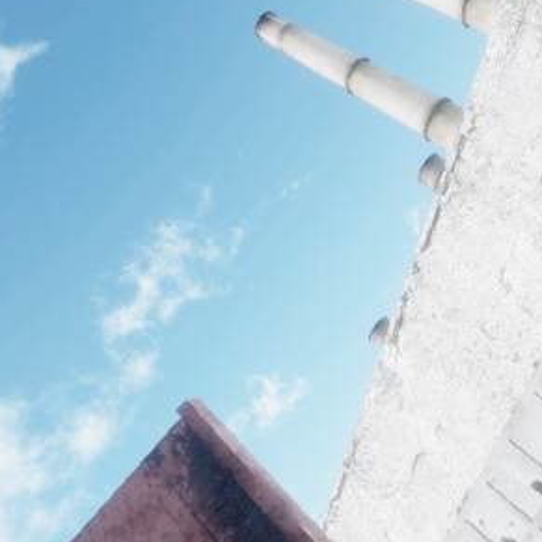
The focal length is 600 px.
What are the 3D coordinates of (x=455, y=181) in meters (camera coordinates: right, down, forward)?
(3.16, -1.52, 9.62)

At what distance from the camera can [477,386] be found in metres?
11.1

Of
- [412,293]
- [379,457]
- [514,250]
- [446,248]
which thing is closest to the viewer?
[514,250]

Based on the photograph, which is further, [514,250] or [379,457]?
[379,457]

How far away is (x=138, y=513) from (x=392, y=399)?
1037 cm

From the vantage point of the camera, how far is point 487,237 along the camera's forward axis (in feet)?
31.5

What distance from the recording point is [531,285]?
9348 millimetres

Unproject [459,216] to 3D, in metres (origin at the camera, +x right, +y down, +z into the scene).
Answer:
(3.28, -0.94, 9.86)

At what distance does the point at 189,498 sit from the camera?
10.7 feet

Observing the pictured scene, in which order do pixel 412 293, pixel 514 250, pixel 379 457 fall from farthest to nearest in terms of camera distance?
pixel 379 457 → pixel 412 293 → pixel 514 250

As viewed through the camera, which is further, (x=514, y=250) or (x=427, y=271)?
(x=427, y=271)

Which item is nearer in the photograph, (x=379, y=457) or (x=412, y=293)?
(x=412, y=293)

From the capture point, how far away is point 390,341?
12.4 metres

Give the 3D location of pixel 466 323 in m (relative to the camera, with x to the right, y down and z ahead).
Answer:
(3.60, 0.90, 10.69)

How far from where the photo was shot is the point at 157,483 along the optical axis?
3.35 meters

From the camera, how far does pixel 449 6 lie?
90.5ft

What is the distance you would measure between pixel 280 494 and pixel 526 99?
726cm

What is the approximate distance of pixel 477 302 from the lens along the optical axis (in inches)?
406

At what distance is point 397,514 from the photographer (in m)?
14.4

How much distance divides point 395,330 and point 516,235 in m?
3.70

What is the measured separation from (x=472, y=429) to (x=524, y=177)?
5303mm

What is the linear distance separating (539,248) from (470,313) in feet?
6.63

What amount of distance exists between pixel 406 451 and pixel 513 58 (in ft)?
28.6
